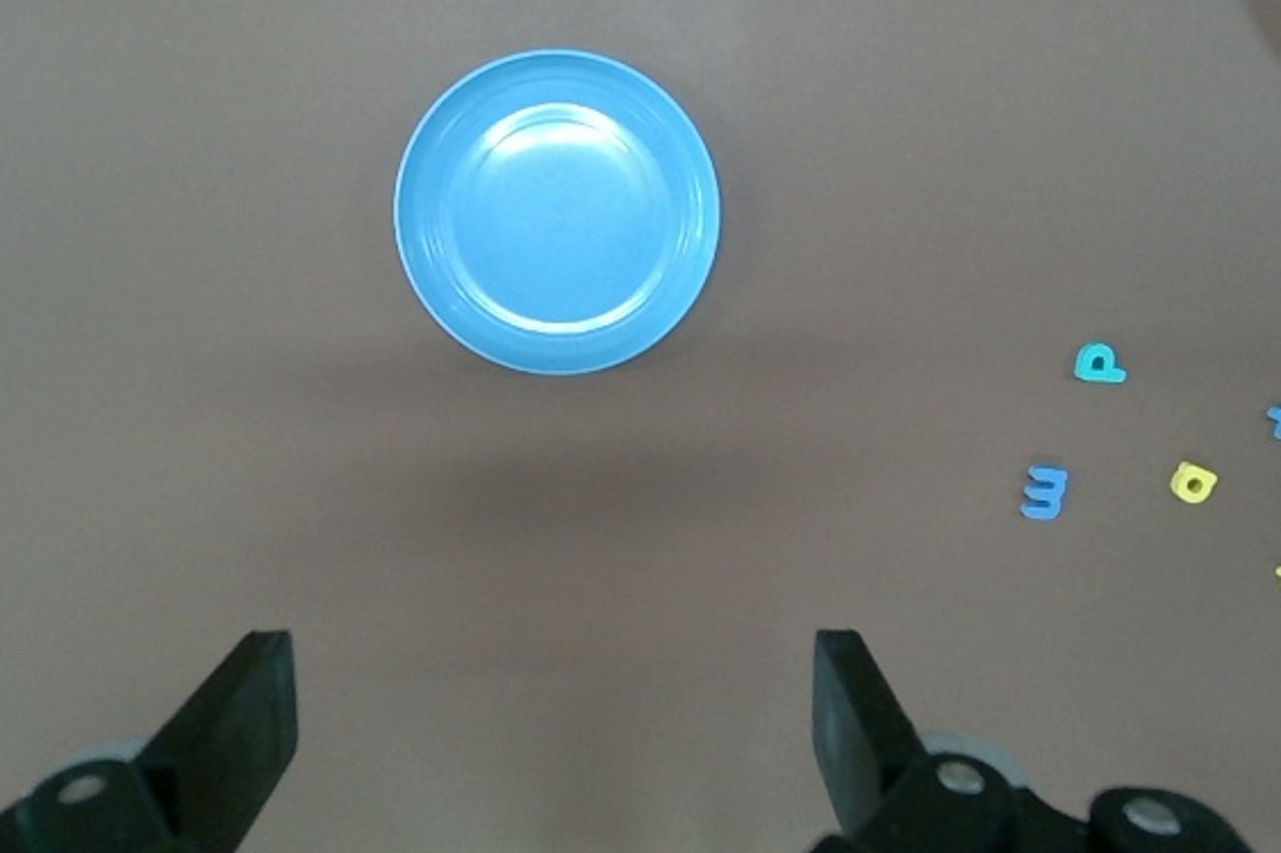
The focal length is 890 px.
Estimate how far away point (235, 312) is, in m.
0.56
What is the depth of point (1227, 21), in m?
0.55
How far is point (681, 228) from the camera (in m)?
0.55
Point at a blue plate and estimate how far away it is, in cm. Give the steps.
Location: (556, 205)
Edge pixels: (394, 212), (717, 212)
Size in the image = 717 - 394 = 323 px
True size ≈ 19.7 cm
Depth = focal length * true size / size in the image = 890 * 19.7 / 323 = 54.3 cm
